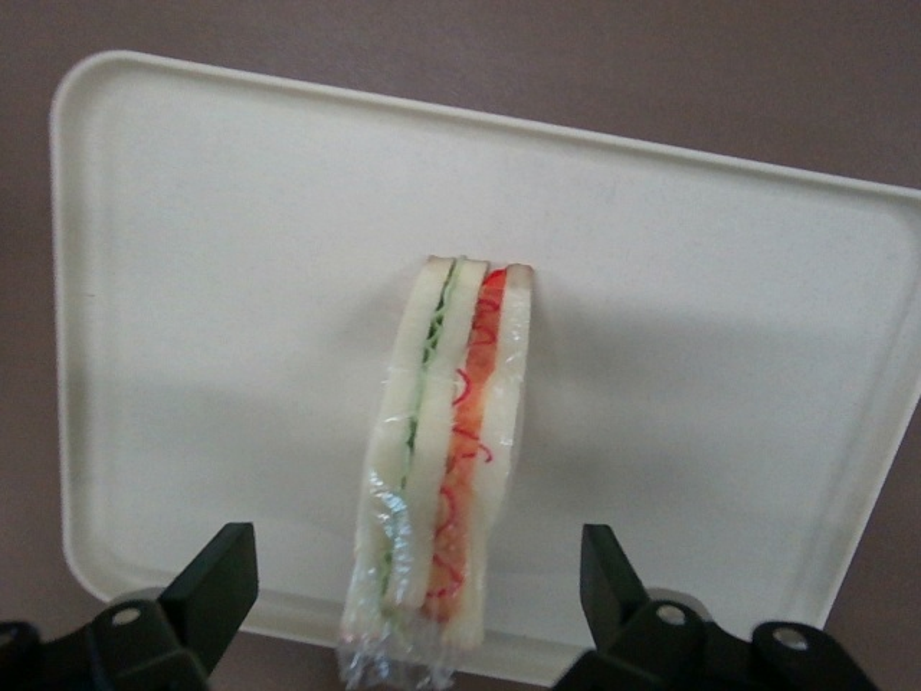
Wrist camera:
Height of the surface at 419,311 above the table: 0.037 metres
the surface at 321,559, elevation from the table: 0.000 metres
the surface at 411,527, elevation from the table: 0.086 metres
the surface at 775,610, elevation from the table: 0.000 metres
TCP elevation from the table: 0.102 metres
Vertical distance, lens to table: 0.245 metres
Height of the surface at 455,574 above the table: 0.090 metres
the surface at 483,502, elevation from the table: 0.080 metres
